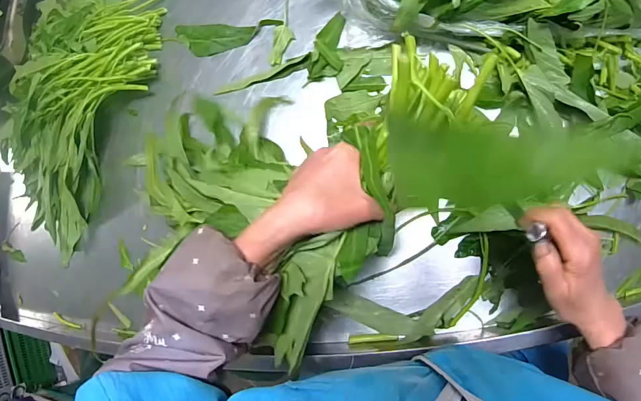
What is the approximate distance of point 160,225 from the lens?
0.55 m

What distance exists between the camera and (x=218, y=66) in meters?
0.54

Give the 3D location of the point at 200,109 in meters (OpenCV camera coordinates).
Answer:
(-0.158, -0.116, 0.504)

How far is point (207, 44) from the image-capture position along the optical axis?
21.03 inches

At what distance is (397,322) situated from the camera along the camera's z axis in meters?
0.46

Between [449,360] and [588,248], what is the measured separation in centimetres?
14.7

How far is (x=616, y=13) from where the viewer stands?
0.32 metres

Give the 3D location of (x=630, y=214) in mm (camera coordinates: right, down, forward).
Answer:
(386, 29, 399)

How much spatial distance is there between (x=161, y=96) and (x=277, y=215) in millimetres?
342

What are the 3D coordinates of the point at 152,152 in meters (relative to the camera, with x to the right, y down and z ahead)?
(-0.222, -0.058, 0.496)

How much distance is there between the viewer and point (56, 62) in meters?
0.51

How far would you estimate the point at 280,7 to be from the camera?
0.52 meters

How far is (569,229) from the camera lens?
0.883 ft

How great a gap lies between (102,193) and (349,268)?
0.43 metres

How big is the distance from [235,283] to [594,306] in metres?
0.29

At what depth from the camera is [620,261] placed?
40.2cm

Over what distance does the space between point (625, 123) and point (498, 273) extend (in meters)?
0.23

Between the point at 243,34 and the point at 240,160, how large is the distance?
18.8 centimetres
